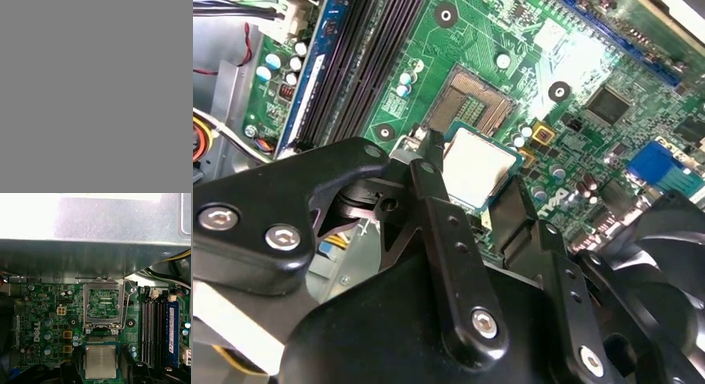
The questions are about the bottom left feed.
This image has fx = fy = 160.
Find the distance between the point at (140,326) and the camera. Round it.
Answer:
Approximately 8in.
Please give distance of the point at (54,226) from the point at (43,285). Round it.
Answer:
approx 6in
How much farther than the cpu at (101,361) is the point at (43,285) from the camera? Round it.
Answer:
2in, approximately.
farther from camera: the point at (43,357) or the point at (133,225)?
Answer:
Farther: the point at (43,357)
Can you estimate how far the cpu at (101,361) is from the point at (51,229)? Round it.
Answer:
roughly 5in
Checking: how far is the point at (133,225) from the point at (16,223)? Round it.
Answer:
It's about 2in.
